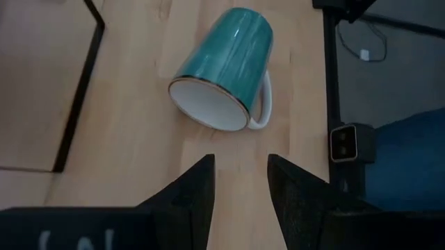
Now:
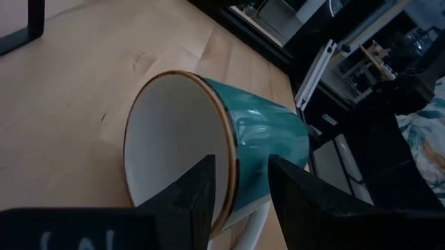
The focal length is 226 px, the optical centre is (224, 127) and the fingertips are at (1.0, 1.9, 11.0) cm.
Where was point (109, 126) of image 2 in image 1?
[161, 66]
